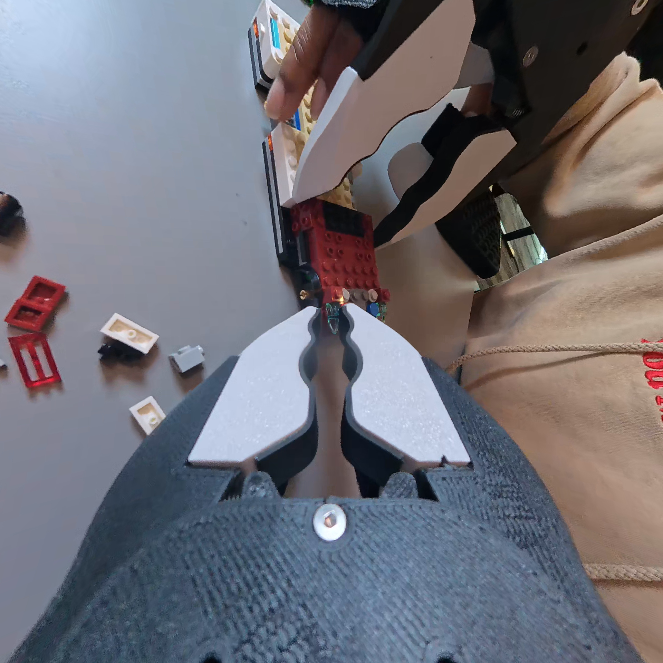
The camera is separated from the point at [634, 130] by 10 in.
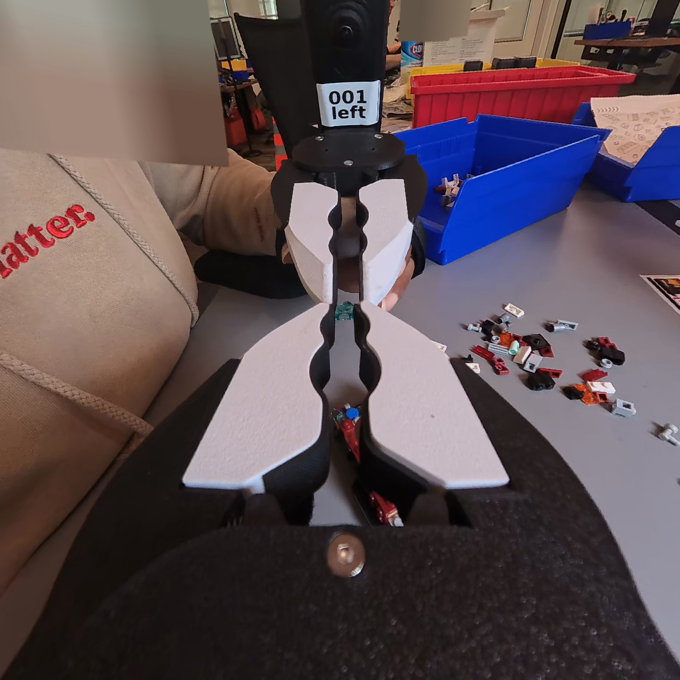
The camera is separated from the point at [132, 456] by 3 in.
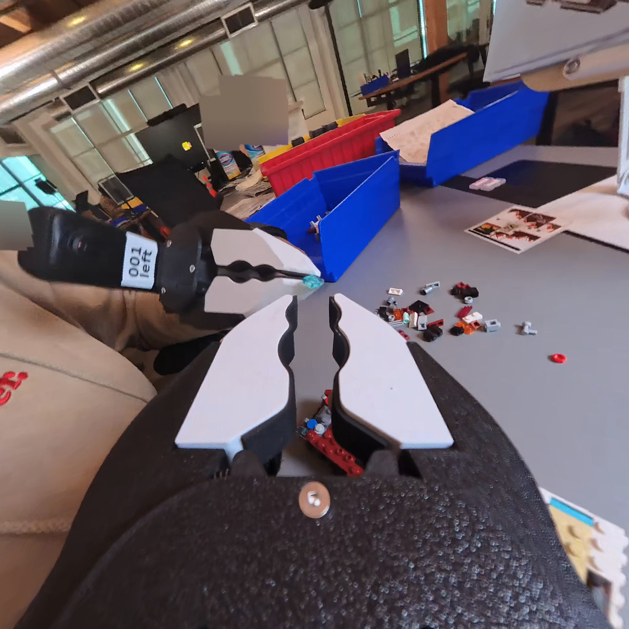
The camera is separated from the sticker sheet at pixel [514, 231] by 14 in.
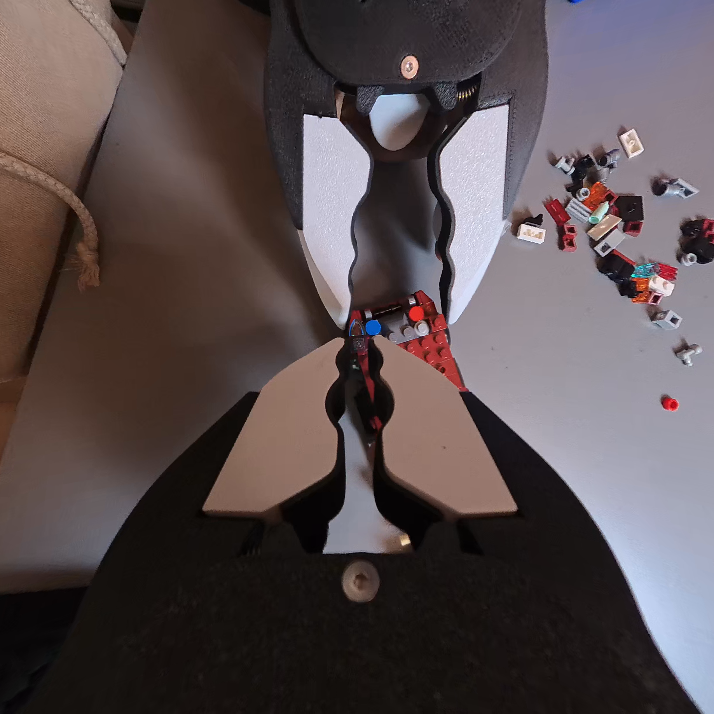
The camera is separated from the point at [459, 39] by 4 in.
